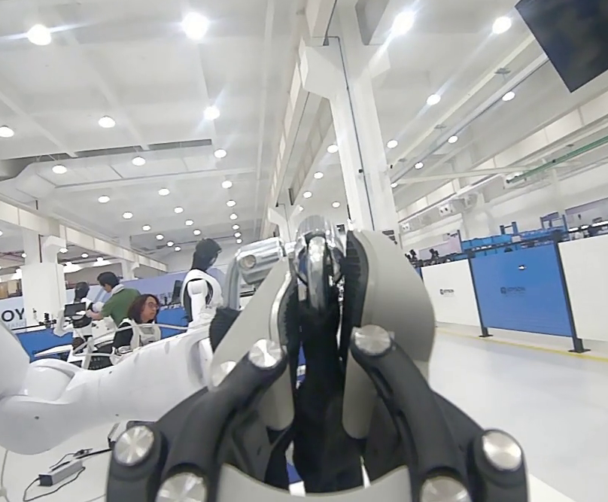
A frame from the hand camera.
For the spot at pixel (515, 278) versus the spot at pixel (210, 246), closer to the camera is the spot at pixel (210, 246).
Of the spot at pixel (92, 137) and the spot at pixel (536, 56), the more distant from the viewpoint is the spot at pixel (92, 137).
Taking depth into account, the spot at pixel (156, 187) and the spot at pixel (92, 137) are 5 feet apart.
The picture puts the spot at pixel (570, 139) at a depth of 16 feet.
